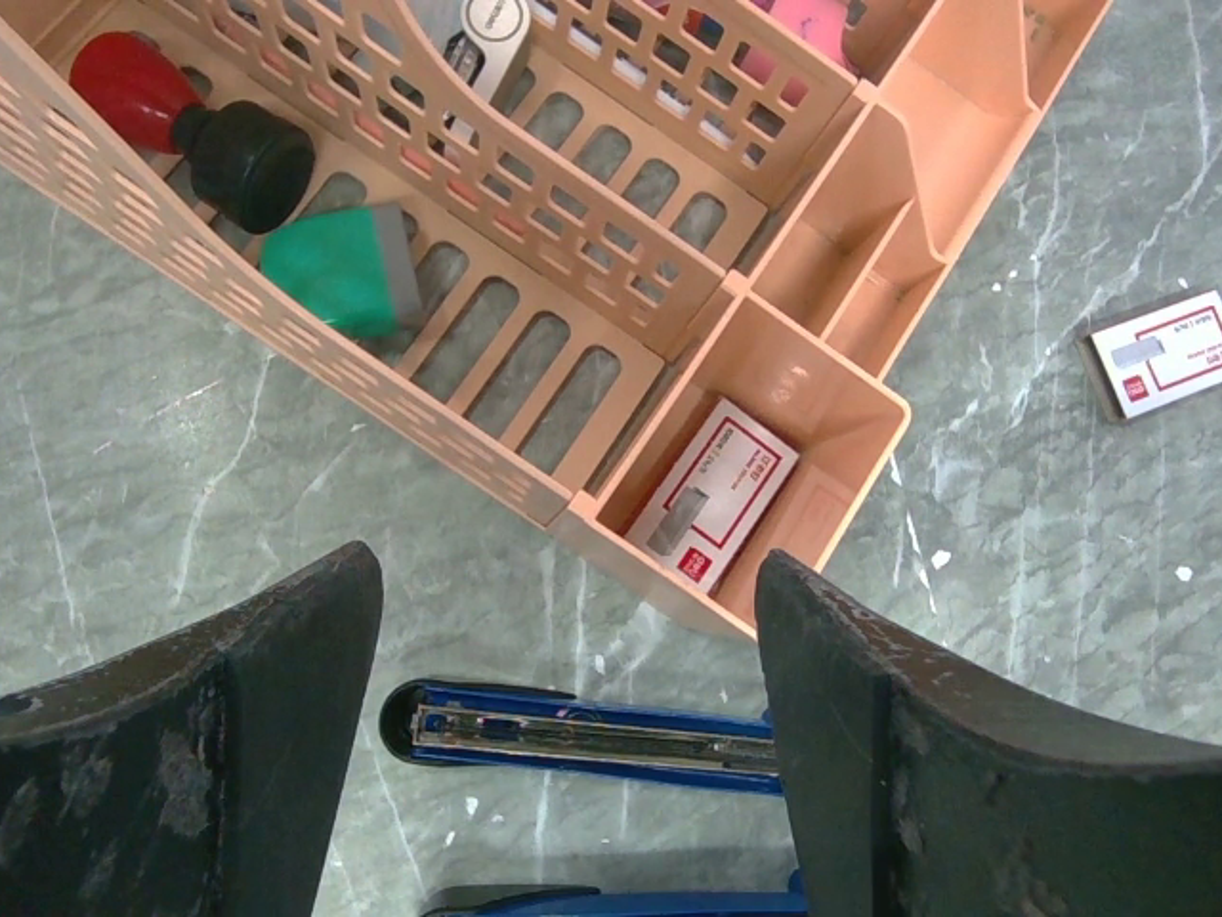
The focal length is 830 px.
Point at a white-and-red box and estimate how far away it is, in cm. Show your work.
Pixel: (715, 493)
Opposite edges: (673, 466), (755, 523)
Size in pixels = √((755 - 673)² + (523 - 466)²) = 100 px
True size ≈ 3.7 cm
Distance = focal length · true size / size in pixels = 830 · 3.7 / 100 = 30.7 cm
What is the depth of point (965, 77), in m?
0.327
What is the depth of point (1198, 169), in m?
0.380
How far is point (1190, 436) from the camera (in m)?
0.358
